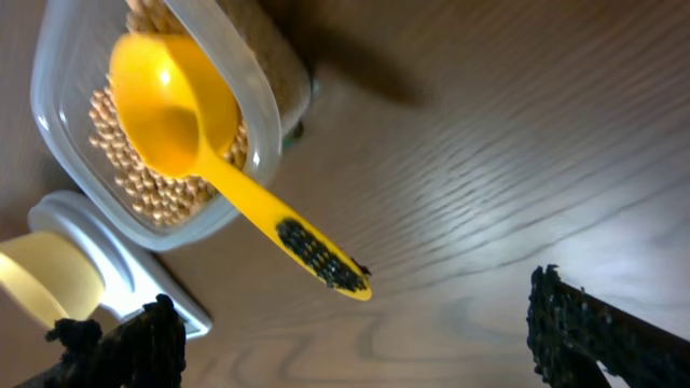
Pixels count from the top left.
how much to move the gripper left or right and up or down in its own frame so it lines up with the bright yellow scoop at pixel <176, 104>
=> Go 8.2 cm to the left and 3.9 cm up.
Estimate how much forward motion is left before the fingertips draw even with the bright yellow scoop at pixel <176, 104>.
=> Close to 10.1 cm.
